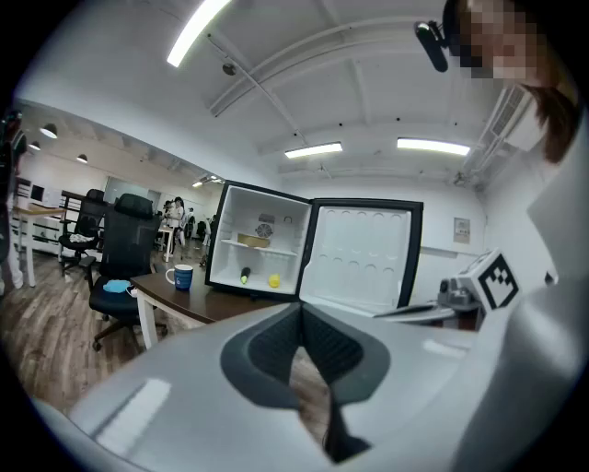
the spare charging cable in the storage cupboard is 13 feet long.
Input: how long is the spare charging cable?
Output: it's 13 feet long.
Input: The fridge door located at (359, 254) is how far from the camera (millimetres)?
Output: About 472 millimetres from the camera.
Input: What's the length of the vector from the surface at (301, 270) to the surface at (297, 108) (millimetres)?
Output: About 2924 millimetres, straight-line.
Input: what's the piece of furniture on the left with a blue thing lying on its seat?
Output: a black office chair
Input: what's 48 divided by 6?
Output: 48 divided by 6 is 8.
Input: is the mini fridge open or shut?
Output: it's wide open.
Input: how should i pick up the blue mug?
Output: by its handle, keeping it upright
